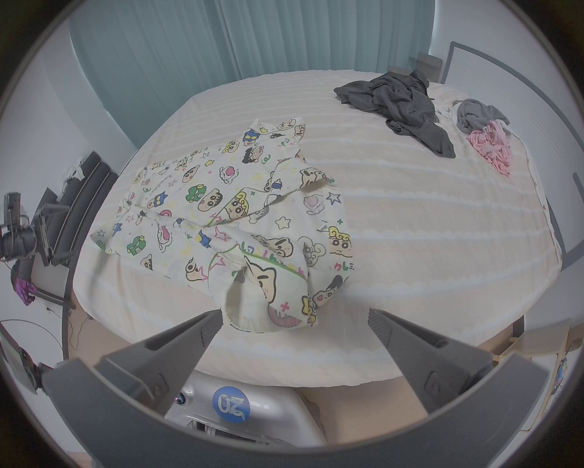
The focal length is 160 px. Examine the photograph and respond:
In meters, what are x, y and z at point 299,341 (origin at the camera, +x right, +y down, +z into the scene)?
(0.009, 0.123, 0.161)

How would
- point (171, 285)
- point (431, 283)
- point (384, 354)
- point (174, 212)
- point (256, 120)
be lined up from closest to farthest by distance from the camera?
point (384, 354) < point (431, 283) < point (171, 285) < point (174, 212) < point (256, 120)

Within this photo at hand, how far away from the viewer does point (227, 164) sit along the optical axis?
309 millimetres

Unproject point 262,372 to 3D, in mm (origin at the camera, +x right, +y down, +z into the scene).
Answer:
(-36, 169, 154)

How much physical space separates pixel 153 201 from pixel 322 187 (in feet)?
1.268

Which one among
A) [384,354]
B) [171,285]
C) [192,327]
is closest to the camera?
[192,327]

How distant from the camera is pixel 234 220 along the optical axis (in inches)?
9.52

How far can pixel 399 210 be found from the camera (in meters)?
0.221

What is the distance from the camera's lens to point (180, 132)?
47.7cm

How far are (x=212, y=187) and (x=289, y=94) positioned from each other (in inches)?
21.06

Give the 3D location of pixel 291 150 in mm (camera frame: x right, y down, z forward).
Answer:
(-1, -154, 269)

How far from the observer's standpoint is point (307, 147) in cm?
31.1

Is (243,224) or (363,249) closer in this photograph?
(363,249)

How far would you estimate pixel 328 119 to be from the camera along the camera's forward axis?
14.47 inches

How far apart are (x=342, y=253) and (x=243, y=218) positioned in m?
0.157

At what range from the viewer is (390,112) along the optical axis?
32.4 cm

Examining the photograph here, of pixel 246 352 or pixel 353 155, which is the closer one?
pixel 246 352

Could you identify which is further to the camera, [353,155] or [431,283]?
[353,155]

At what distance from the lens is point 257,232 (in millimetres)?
226

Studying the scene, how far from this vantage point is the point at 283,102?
0.461 m

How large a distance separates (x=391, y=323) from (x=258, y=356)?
162 millimetres

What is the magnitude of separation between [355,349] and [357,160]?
1.020ft

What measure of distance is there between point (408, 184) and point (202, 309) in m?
0.387
